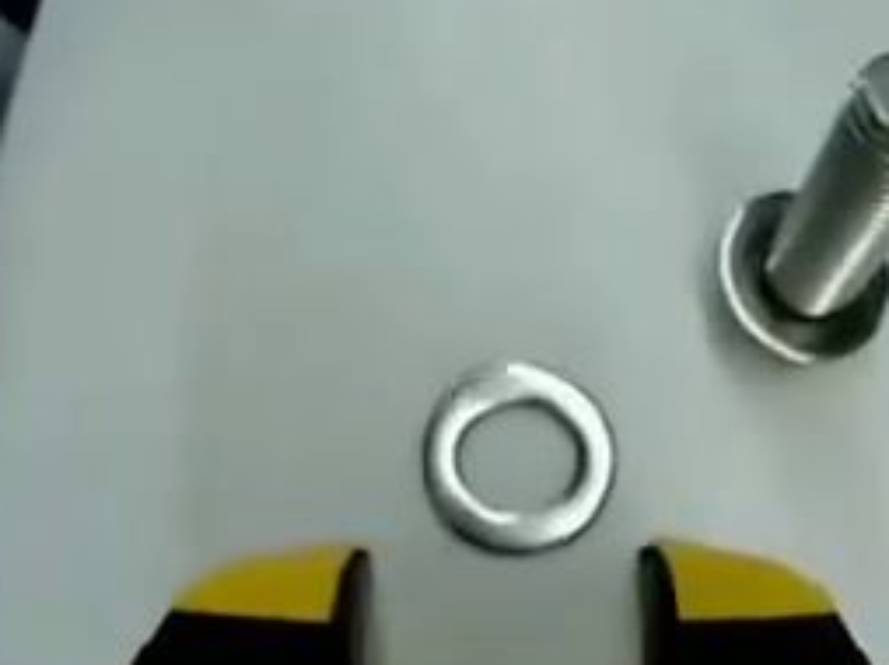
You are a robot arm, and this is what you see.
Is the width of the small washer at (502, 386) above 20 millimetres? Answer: yes
